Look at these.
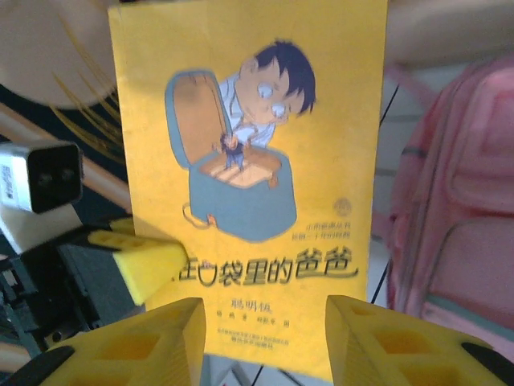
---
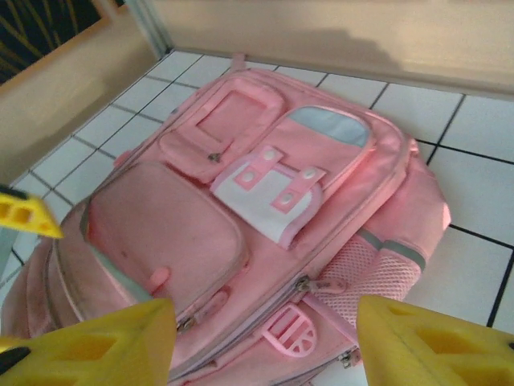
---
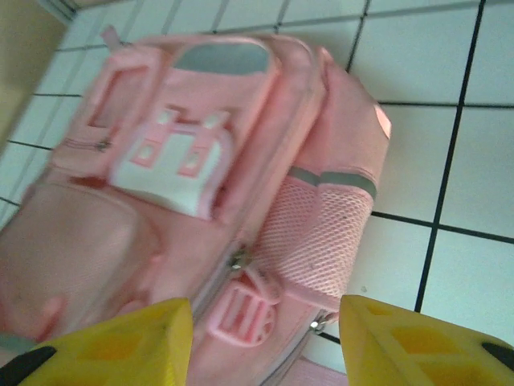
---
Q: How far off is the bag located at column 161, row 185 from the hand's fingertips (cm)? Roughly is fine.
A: It's 17 centimetres.
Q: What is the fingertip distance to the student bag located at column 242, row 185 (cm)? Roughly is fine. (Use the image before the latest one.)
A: 24 centimetres.
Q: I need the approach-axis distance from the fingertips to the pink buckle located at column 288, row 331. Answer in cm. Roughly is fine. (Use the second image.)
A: 10 centimetres from the fingertips.
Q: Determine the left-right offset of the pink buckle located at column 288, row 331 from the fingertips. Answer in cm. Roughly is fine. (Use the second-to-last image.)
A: Maybe 2 centimetres to the right.
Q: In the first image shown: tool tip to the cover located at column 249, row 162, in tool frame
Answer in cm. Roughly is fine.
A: Roughly 1 centimetre to the left, 1 centimetre up and 10 centimetres forward.
